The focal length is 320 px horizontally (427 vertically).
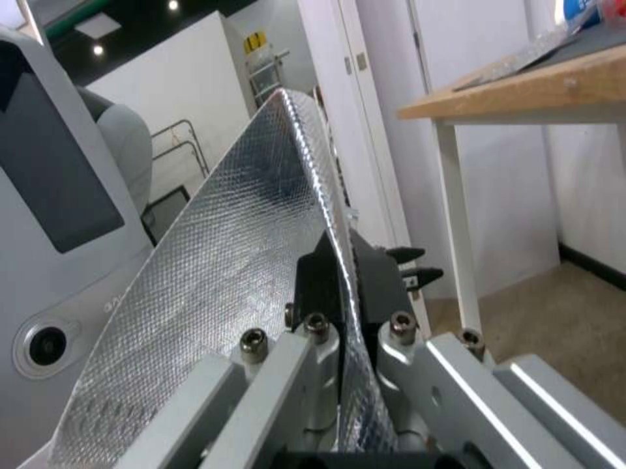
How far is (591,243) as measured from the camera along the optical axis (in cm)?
116.9

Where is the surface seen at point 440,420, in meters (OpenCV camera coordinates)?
(0.030, 0.034, 0.077)

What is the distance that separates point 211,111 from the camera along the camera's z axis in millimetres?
2984

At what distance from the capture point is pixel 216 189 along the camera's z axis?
15.6cm

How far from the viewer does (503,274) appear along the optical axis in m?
1.339

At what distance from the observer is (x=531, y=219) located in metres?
1.287

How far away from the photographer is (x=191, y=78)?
2.933 meters

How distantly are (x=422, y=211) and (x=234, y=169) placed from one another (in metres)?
1.284

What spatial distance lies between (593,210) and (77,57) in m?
5.859

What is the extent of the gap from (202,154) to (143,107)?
2.096 ft

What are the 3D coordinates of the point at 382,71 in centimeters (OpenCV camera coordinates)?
(25.0, -46.6, 118.8)

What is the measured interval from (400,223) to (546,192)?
63.5cm

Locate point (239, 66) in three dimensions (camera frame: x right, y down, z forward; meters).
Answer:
(-0.763, -1.279, 3.152)

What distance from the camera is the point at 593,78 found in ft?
0.713

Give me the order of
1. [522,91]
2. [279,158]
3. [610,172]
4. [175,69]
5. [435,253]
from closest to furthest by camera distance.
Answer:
1. [279,158]
2. [522,91]
3. [610,172]
4. [435,253]
5. [175,69]

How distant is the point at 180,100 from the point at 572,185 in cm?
297.5

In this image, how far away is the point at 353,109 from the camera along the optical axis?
3.586 ft

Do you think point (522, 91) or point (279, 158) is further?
point (522, 91)

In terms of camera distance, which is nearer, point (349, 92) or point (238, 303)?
point (238, 303)

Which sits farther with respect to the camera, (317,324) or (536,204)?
(536,204)

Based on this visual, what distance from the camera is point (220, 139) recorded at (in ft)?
9.961

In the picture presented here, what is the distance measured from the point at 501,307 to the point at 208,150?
2.654m

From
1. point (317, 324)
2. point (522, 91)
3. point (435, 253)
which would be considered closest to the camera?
point (317, 324)
